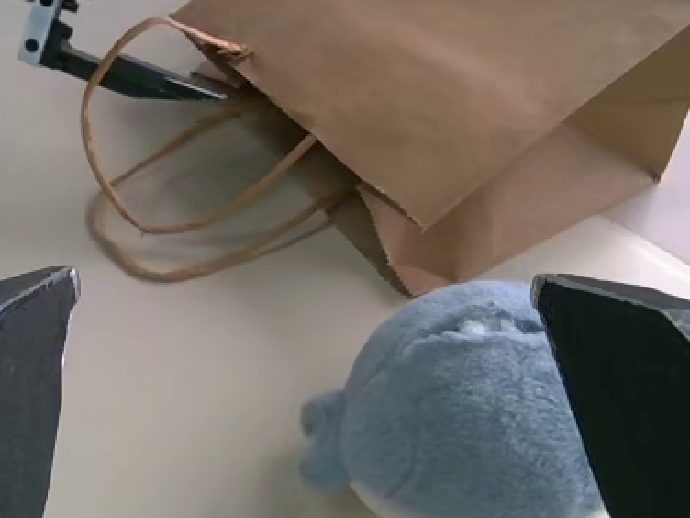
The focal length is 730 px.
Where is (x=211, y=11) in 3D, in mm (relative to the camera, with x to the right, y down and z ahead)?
(-69, -129, 365)

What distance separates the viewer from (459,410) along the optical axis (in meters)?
0.198

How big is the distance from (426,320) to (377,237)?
4.11 inches

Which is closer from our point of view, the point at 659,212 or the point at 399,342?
the point at 399,342

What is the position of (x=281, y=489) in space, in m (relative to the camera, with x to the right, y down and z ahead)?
(-0.021, 0.073, 0.233)

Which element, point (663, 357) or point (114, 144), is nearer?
point (663, 357)

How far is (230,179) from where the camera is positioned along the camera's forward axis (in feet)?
1.109

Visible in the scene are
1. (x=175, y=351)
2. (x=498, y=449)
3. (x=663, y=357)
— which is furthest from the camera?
(x=175, y=351)

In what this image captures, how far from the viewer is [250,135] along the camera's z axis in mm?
360

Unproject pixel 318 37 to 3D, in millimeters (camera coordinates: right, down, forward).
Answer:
(-12, -103, 332)

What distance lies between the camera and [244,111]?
374 millimetres

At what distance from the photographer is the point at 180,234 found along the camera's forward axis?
0.313m

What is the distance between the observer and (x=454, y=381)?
20.0cm

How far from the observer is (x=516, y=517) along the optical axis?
19.8 centimetres

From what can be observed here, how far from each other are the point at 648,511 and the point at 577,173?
272 millimetres

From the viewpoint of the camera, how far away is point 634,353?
8.5 centimetres

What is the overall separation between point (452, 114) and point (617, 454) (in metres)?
0.216

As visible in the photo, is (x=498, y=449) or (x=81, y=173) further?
(x=81, y=173)

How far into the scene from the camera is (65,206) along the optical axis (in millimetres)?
321

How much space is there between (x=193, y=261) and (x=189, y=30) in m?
0.119

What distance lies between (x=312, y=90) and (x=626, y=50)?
0.411 ft

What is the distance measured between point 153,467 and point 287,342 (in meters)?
0.068

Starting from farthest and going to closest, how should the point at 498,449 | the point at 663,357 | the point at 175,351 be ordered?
the point at 175,351
the point at 498,449
the point at 663,357
